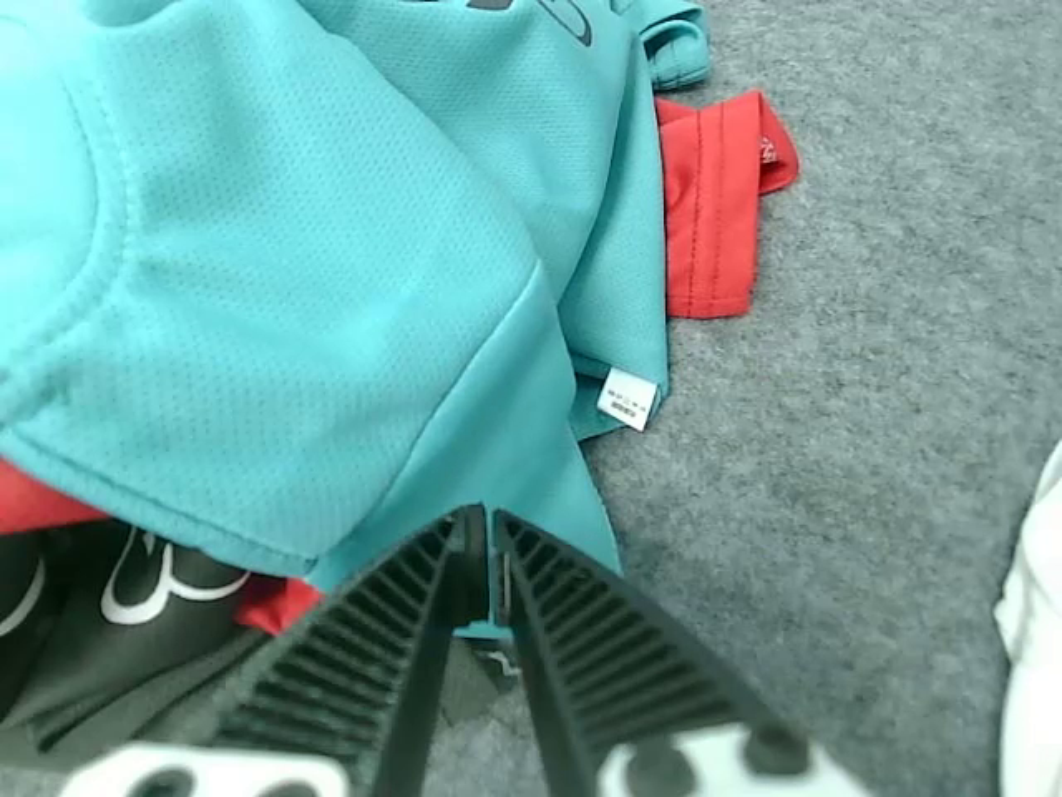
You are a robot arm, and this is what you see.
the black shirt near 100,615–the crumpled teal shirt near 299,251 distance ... 3.1 inches
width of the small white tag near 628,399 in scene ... 0.5 inches
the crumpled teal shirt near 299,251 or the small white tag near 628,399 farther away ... the small white tag
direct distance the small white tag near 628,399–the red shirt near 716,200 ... 2.5 inches
